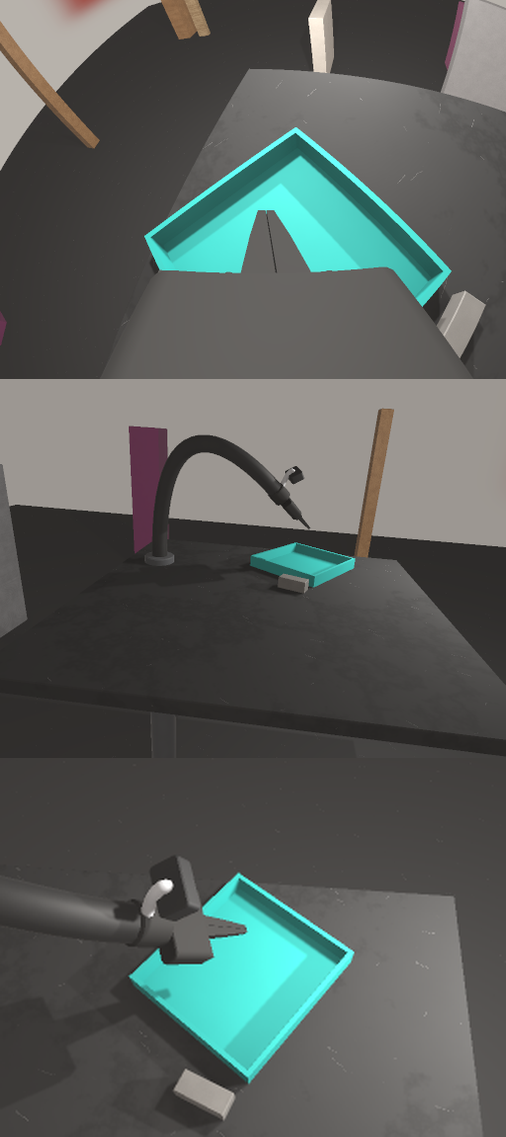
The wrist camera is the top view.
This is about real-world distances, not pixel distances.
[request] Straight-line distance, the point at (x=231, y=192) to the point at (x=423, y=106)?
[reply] 333 millimeters.
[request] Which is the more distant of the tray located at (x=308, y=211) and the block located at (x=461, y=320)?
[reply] The tray.
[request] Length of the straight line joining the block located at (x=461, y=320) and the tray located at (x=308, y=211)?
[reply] 211 millimeters.
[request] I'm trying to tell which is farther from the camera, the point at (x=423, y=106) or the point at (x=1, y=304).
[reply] The point at (x=1, y=304).
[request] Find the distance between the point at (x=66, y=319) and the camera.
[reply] 1233 millimeters.
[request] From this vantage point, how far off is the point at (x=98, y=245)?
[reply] 1464 millimeters.
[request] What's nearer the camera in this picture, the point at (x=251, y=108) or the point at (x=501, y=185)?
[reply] The point at (x=501, y=185).
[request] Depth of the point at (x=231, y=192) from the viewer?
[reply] 328 millimeters.
